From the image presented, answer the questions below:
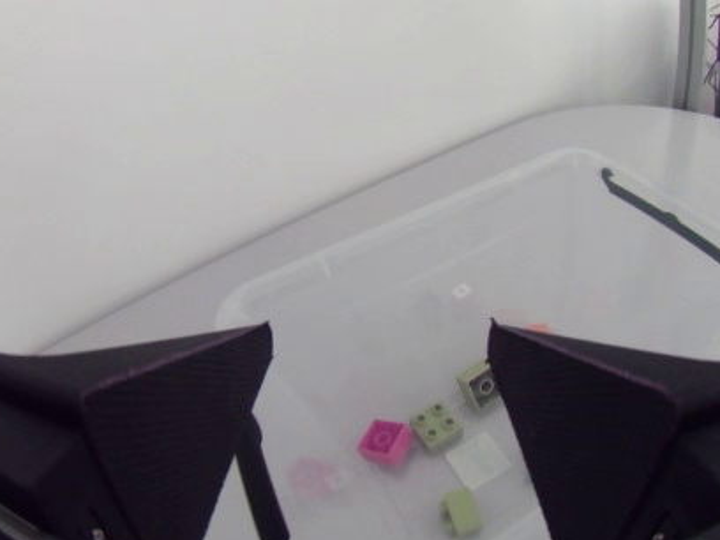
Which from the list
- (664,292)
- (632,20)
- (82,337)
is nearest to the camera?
(664,292)

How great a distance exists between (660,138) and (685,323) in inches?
21.58

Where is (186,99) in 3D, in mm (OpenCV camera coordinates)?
(-221, -207, 434)

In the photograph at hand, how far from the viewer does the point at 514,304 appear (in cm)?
30.8

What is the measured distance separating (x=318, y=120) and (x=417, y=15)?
0.23 m

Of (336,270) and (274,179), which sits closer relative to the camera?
(336,270)

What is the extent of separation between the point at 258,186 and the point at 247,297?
36.2 cm

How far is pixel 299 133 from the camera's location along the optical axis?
1.752 ft

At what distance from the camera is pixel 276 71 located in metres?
0.47

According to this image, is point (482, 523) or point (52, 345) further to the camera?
point (52, 345)

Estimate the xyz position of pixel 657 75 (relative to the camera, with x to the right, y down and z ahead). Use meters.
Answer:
(0.955, -0.602, 0.906)

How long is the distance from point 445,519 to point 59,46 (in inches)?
23.91

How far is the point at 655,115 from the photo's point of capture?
626 mm

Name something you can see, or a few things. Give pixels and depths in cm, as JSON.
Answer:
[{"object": "pink brick", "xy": [387, 445], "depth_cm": 28.9}]

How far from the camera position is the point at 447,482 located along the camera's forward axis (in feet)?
0.91

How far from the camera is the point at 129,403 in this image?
5.1 cm

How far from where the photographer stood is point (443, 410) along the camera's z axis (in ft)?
0.98

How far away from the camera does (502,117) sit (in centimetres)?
69.4
